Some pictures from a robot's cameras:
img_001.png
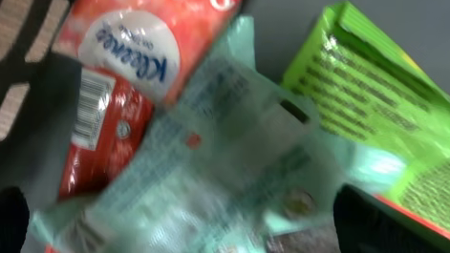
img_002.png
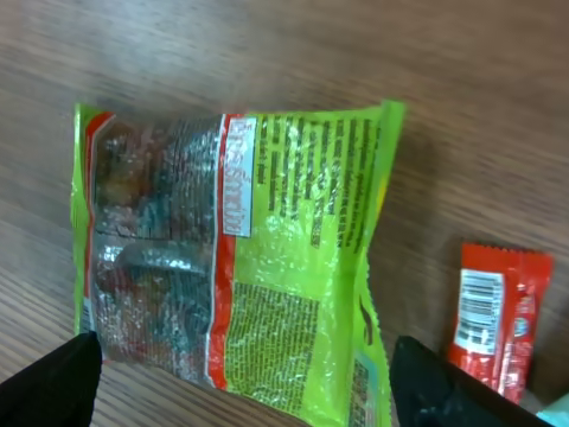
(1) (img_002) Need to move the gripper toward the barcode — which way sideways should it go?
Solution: Right
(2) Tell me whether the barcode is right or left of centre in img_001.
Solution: Left
